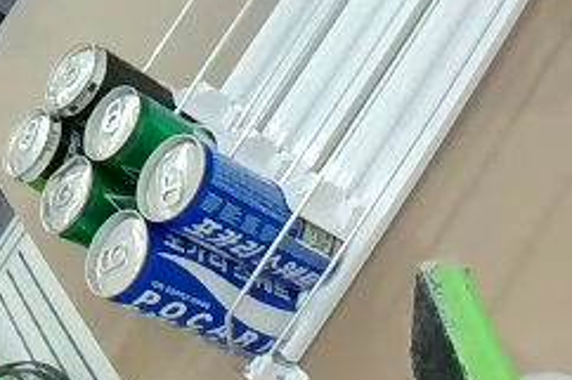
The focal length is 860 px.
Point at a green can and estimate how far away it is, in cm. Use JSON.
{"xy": [81, 194], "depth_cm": 52.0}
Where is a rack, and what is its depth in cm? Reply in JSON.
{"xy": [348, 60], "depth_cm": 61.6}
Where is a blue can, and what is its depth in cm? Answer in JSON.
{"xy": [145, 267], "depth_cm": 45.3}
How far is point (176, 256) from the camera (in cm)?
46.5
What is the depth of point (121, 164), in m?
0.52
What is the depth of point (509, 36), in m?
0.54
